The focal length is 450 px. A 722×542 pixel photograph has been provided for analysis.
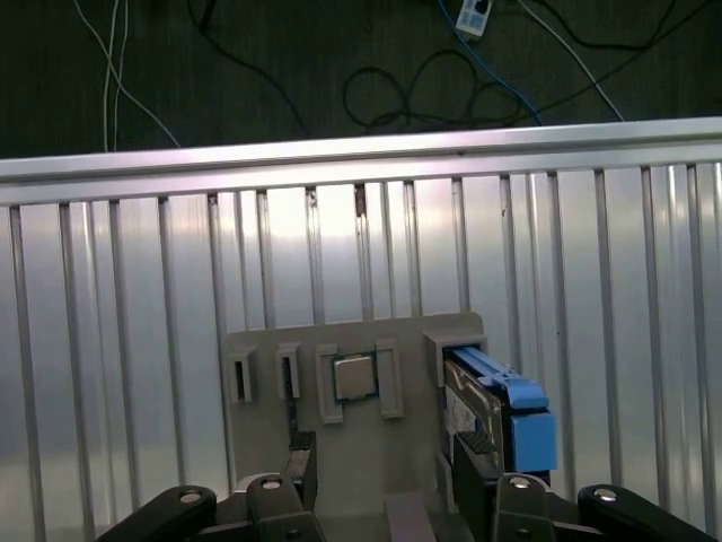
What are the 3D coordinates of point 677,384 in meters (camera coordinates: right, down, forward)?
(0.268, 0.091, 0.372)

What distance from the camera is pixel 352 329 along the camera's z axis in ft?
1.17

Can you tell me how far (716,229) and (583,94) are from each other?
1008 millimetres

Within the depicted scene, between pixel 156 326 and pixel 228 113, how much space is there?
0.98 meters

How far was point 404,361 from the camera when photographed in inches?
14.05

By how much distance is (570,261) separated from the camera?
0.37 metres

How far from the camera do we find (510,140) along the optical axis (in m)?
0.37

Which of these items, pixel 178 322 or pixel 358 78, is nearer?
pixel 178 322

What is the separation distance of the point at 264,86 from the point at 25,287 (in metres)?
0.98

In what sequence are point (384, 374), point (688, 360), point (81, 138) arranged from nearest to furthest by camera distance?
point (384, 374)
point (688, 360)
point (81, 138)

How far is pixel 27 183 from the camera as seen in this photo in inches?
14.19

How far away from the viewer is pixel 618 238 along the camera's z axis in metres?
0.37

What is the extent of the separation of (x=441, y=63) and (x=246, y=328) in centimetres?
108.8

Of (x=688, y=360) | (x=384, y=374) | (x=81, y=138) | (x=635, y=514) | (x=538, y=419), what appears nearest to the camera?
(x=635, y=514)

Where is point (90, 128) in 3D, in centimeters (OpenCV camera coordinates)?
(-71.7, -39.7, 118.8)

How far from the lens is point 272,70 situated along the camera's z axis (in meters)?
1.20

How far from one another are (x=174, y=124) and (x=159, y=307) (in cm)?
99.5

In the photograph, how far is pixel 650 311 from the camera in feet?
1.22

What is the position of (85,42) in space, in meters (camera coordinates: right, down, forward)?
(-0.731, -0.625, 1.184)

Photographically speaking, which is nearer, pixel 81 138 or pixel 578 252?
pixel 578 252

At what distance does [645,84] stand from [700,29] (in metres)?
0.21

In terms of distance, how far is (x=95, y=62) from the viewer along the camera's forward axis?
3.891 ft

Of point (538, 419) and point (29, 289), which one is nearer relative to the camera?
point (538, 419)
